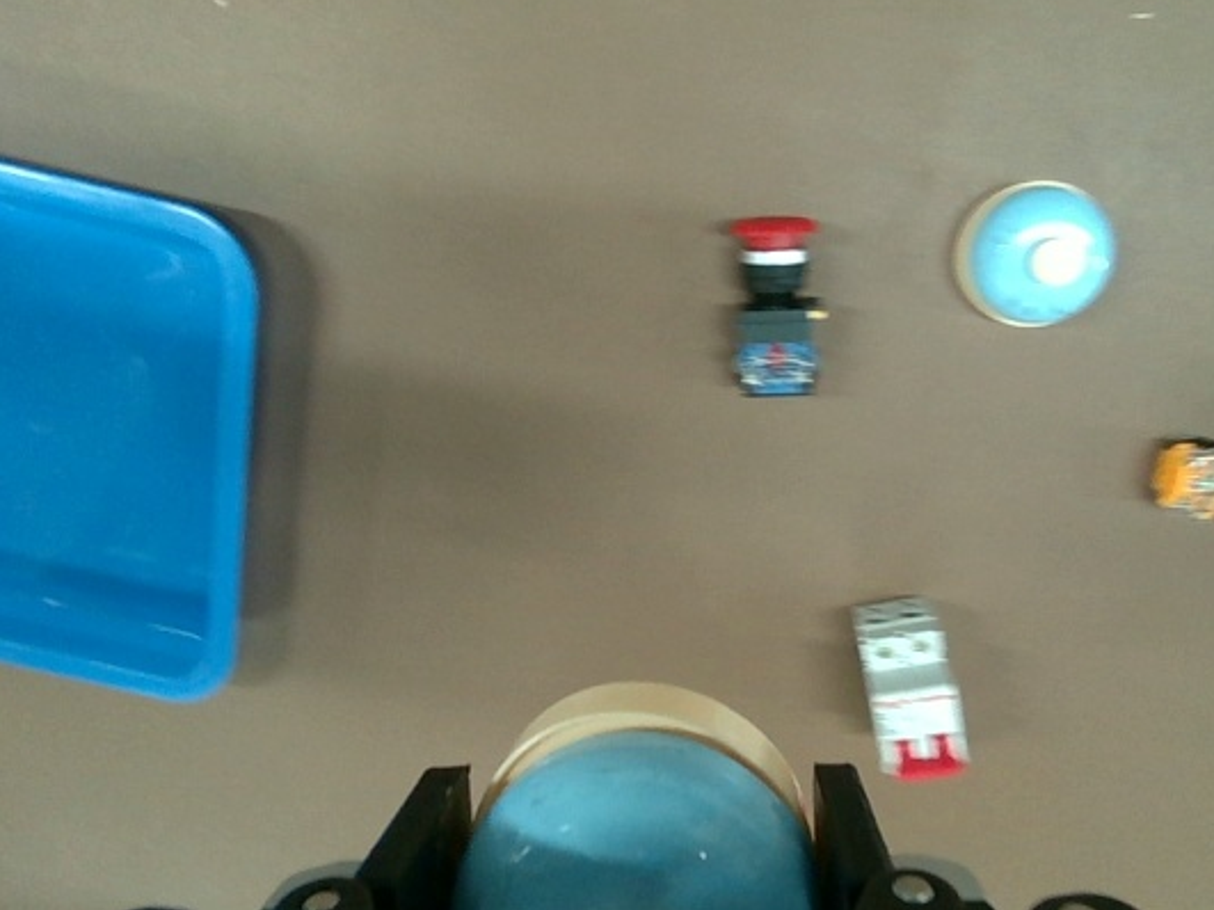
Determine the physical width of the small white breaker. Use cm. Tell me briefly.
4.0 cm wide.
How long is it, the small white breaker, in cm? Tell me briefly.
Roughly 8.6 cm at its longest.
Depth of the tray from the viewer, in cm? Answer in a sentence.
The depth is 41.9 cm.
Between the small white breaker seen at x=908, y=687 and the light blue bell seen at x=639, y=899, how far is it, in cm? Tell me briefly.
Around 30.9 cm, point to point.
